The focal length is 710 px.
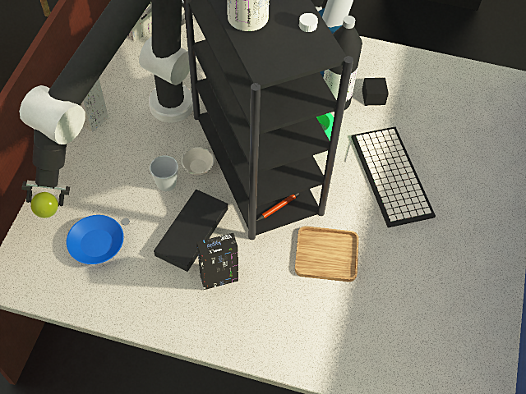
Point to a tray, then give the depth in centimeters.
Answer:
(327, 254), 178.4 centimeters

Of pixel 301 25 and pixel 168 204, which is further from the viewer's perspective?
pixel 168 204

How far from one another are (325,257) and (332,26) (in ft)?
2.09

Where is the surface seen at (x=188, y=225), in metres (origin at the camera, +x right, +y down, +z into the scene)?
(-0.187, 0.071, 1.788)

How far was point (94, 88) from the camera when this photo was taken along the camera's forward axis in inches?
73.81

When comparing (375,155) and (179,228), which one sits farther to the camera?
(375,155)

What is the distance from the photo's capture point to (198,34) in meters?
2.19

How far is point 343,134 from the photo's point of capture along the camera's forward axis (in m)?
1.99

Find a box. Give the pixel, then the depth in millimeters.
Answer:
(191, 230), 1780 millimeters

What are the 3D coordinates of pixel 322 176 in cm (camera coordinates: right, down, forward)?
(14.5, -4.9, 173.1)

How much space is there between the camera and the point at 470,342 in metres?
1.67

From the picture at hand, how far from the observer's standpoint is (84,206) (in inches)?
72.63

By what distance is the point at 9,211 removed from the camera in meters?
1.97

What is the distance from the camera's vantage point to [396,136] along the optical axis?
197.2 cm

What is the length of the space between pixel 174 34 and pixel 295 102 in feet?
1.49

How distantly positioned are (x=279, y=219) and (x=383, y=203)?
0.28m

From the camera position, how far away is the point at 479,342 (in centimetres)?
167.0

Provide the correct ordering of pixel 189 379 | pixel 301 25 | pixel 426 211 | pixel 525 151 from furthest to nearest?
pixel 189 379 → pixel 525 151 → pixel 426 211 → pixel 301 25

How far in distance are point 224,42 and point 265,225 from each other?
0.49m
